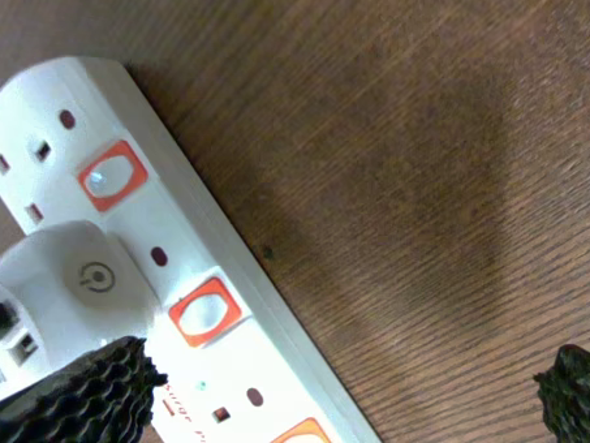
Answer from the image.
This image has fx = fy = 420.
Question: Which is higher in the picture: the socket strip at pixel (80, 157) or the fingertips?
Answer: The socket strip at pixel (80, 157).

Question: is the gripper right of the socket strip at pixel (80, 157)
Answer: Yes.

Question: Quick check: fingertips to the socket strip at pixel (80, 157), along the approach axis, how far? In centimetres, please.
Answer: 6.5 centimetres.

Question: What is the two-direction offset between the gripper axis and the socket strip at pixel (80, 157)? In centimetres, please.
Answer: Left 9.4 centimetres, up 2.7 centimetres.

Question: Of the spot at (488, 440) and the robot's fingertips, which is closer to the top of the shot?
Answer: The robot's fingertips.

